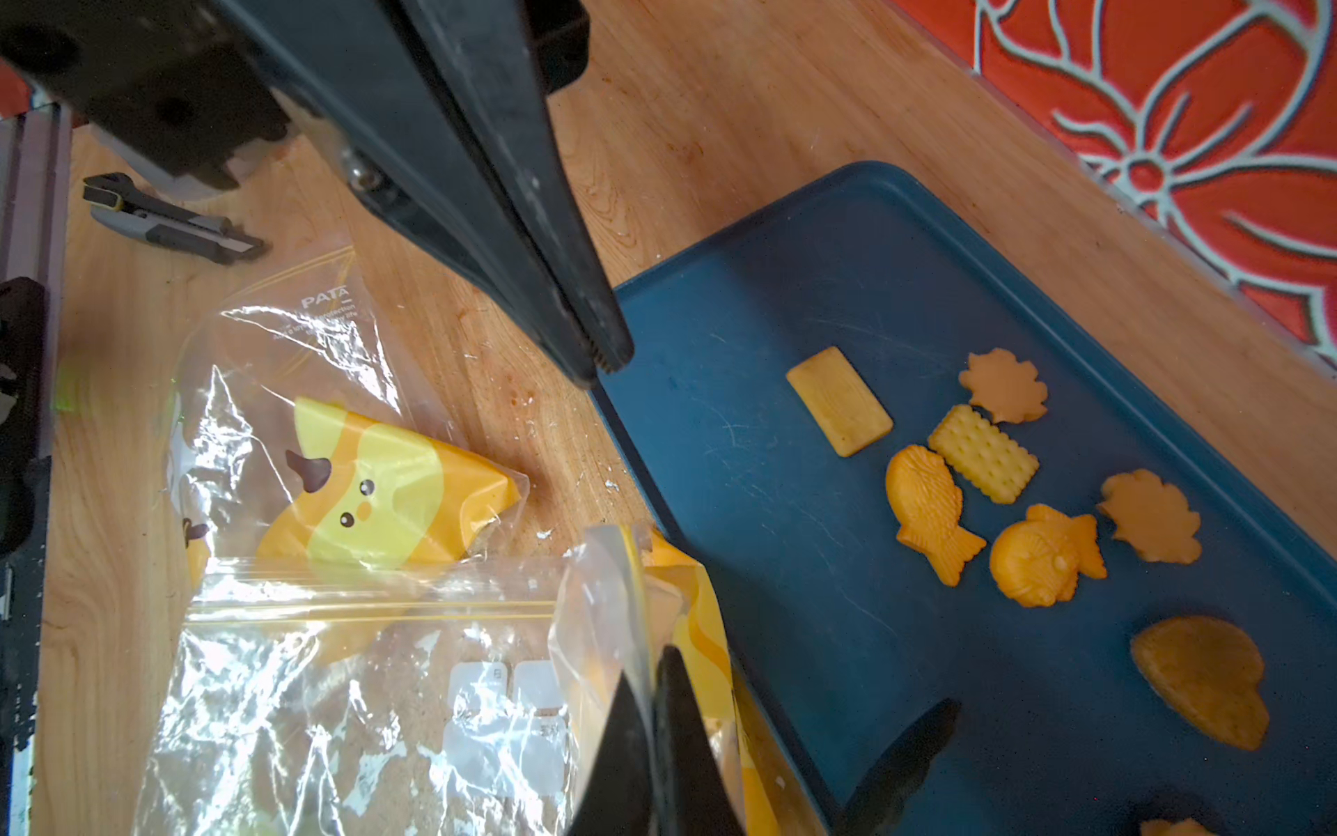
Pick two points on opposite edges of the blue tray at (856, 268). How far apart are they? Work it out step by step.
True size ~ 27.3 cm
Edges: (749, 681), (1194, 433)
Size in the image = sqrt((1194 - 749)**2 + (681 - 433)**2) = 509 px
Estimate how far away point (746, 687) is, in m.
0.222
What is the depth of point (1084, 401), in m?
0.271
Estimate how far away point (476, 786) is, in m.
0.211
